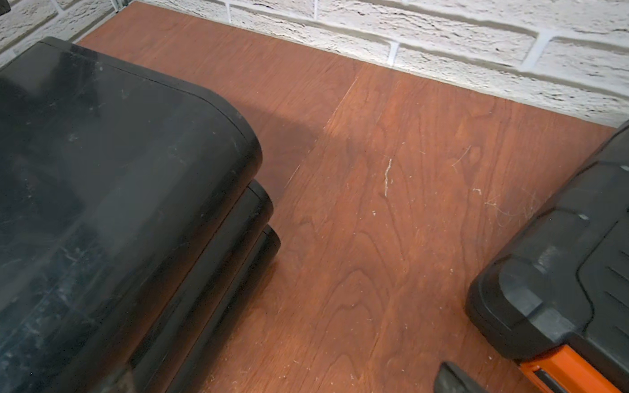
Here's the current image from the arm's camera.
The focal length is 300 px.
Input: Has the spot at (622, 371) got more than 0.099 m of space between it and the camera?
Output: yep
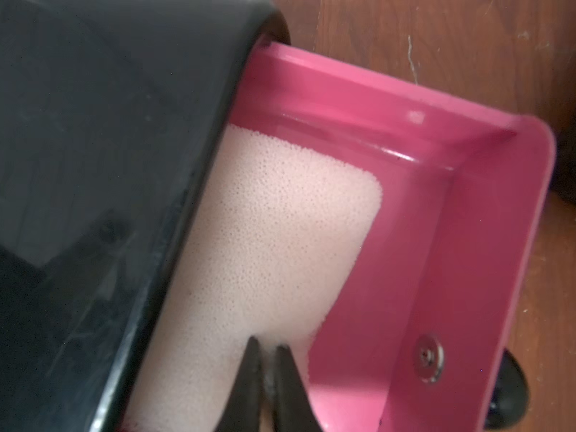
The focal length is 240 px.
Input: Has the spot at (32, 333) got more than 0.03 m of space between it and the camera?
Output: yep
